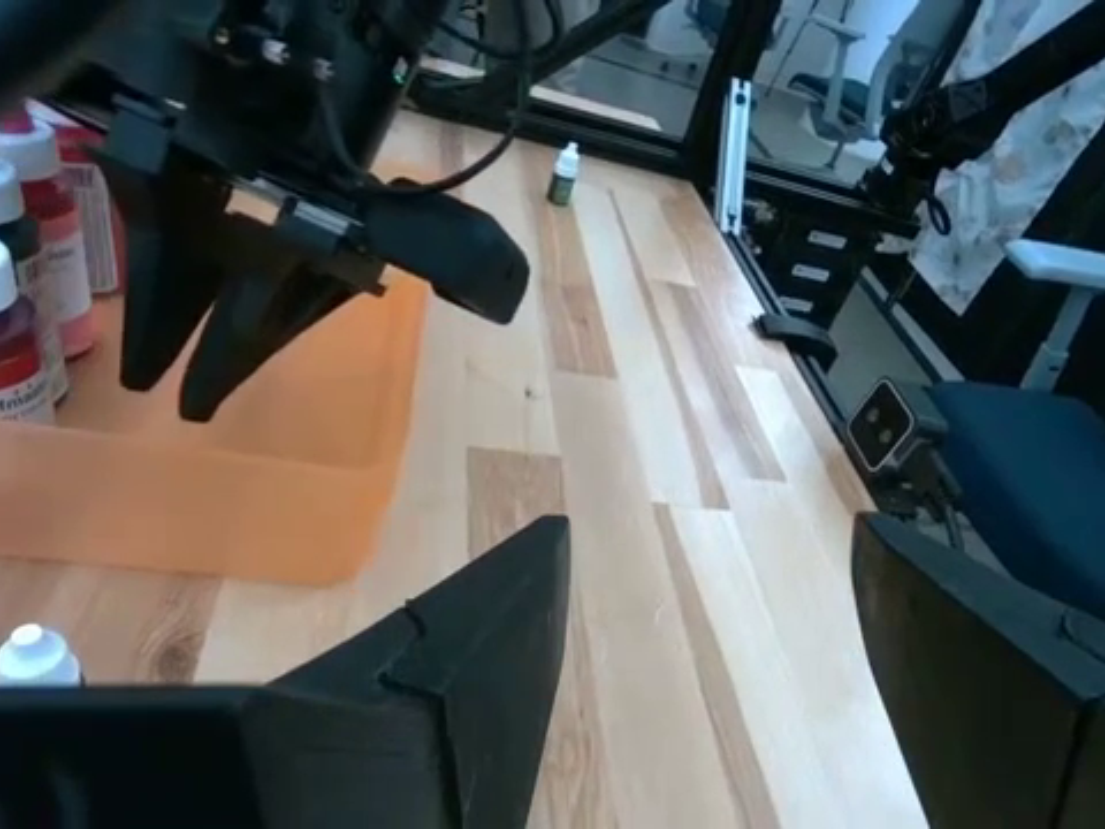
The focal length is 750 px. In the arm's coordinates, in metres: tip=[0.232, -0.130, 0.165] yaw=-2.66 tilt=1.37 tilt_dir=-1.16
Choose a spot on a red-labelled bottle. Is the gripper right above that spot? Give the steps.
Red-labelled bottle: pixel (24, 139)
Going straight down, the gripper lands: below the picture
Error right in the picture ≈ -0.225 m
Error up in the picture ≈ 0.191 m
Picture right, in the arm's axes = (cos(yaw), sin(yaw)) = (cos(-2.66), sin(-2.66)) = (-0.886, -0.463)
Picture up, in the arm's axes = (-sin(yaw), cos(yaw)) = (0.463, -0.886)
Move = error right × picture right + error up × picture up = -0.225 × (-0.886, -0.463) + 0.191 × (0.463, -0.886) = (0.288, -0.065) m
Target = tip + move = (0.232, -0.130) + (0.288, -0.065) = (0.520, -0.195) m
Distance to move = √(0.288² + (-0.065)²) = 0.295 m
Lined up (within 0.02 m)? 0.295 ≥ 0.02, so no
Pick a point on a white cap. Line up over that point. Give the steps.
White cap: pixel (33, 657)
Going straight down, the gripper lands: below the picture
Error right in the picture ≈ -0.130 m
Error up in the picture ≈ 0.043 m
Picture right, in the arm's axes = (cos(yaw), sin(yaw)) = (cos(-2.66), sin(-2.66)) = (-0.886, -0.463)
Picture up, in the arm's axes = (-sin(yaw), cos(yaw)) = (0.463, -0.886)
Move = error right × picture right + error up × picture up = -0.130 × (-0.886, -0.463) + 0.043 × (0.463, -0.886) = (0.135, 0.022) m
Target = tip + move = (0.232, -0.130) + (0.135, 0.022) = (0.367, -0.108) m
Distance to move = √(0.135² + 0.022²) = 0.137 m
Lined up to begin with (within 0.02 m)? 0.137 ≥ 0.02, so no
